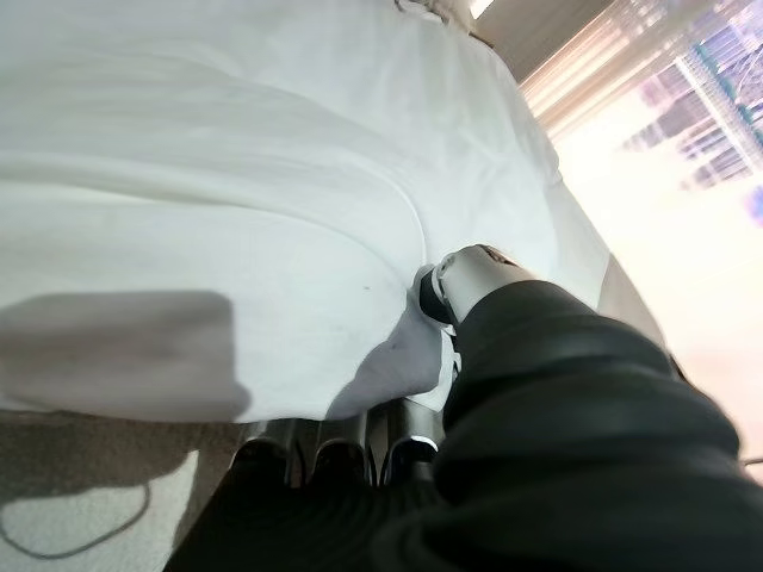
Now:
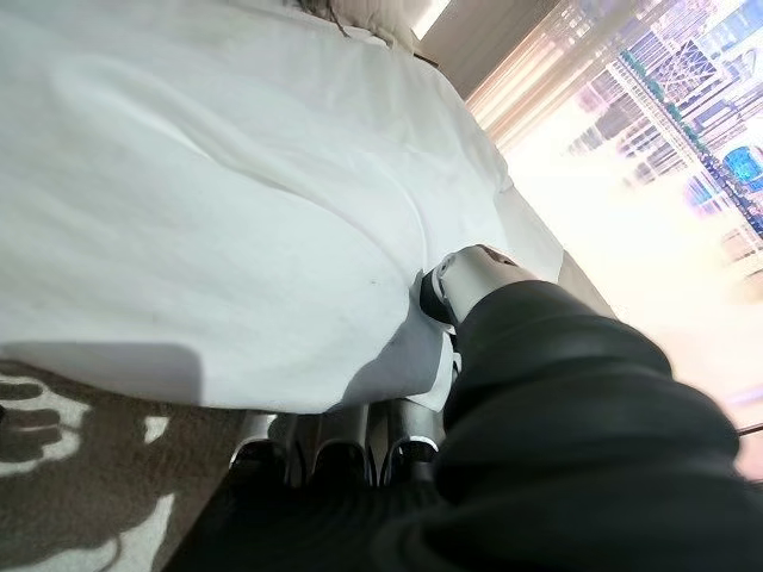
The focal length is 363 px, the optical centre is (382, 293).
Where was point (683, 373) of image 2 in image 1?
[720, 393]
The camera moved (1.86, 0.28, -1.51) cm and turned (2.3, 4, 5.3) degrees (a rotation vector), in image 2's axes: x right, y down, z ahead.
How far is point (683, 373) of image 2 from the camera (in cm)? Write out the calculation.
In image 1: (720, 393)
Lens distortion: small
Without the rotation = (720, 393) rotated by (-2.3, -4, -5.3) degrees = (686, 373)
Disparity in x = 686 - 683 = 3 px, too small to triangulate
Depth ≈ 277.6 cm
